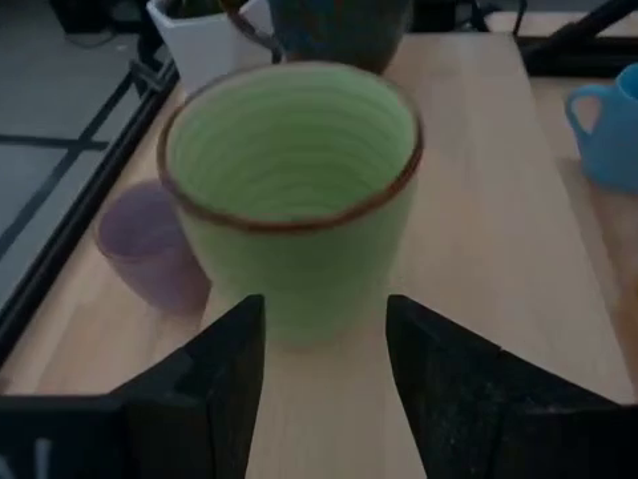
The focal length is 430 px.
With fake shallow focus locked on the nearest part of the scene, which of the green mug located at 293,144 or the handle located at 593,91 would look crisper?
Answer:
The green mug
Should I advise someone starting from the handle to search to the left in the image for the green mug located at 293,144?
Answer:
Yes
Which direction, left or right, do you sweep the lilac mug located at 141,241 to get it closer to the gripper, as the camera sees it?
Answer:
Right
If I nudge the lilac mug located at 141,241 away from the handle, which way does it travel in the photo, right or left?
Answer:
Left
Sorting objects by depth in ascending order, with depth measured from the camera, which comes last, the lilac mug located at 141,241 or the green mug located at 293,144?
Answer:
The lilac mug
